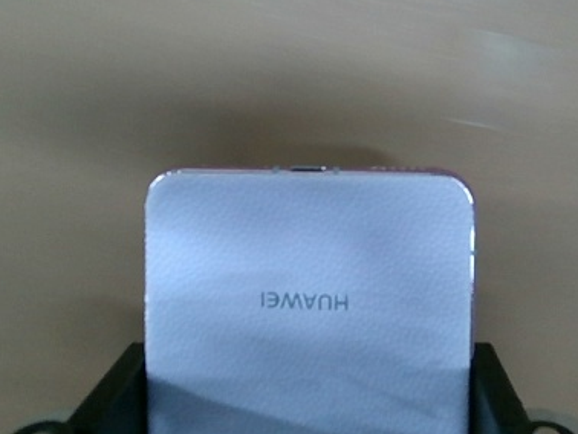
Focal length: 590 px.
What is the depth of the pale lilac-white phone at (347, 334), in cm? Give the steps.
True span ≈ 7.1 cm
Endpoints: (146, 334), (471, 334)
Apparent span = 471 - 146 = 325 px
Depth = focal length · true span / apparent span = 590 · 7.1 / 325 = 12.9 cm
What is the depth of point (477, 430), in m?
0.131
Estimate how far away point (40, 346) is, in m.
0.201
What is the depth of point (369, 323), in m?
0.127
